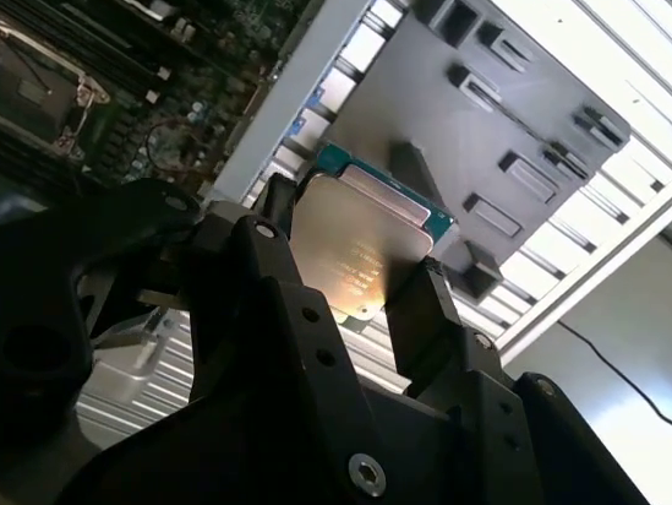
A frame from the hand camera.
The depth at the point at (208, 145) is 39.2 cm.
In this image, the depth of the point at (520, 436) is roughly 8.6 cm.
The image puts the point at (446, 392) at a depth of 10.4 cm.
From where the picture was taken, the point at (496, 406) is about 9.0 cm away.
